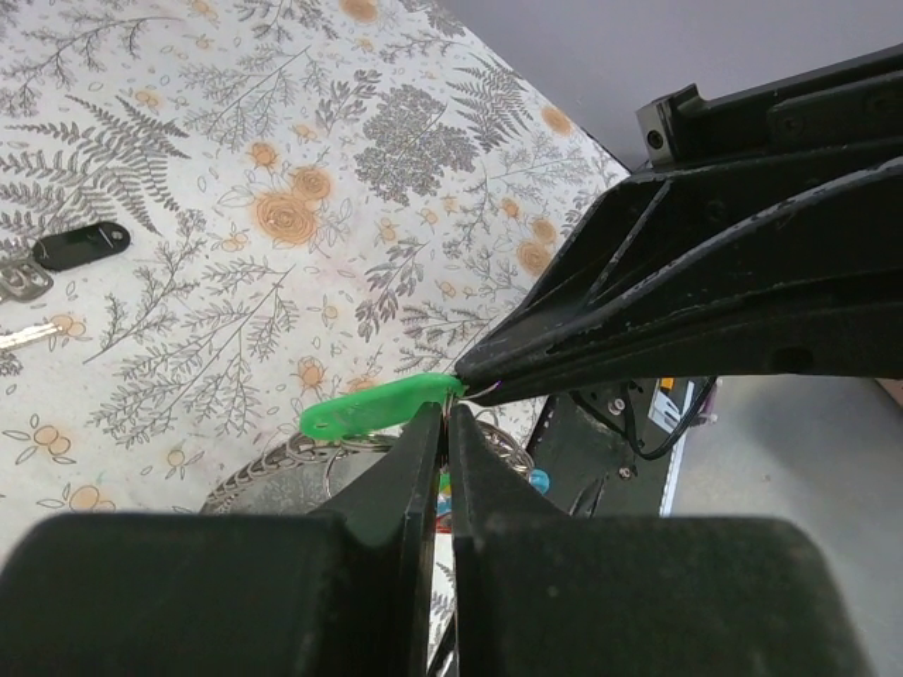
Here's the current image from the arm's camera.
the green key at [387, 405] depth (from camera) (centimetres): 16
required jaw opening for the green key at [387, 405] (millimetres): 13
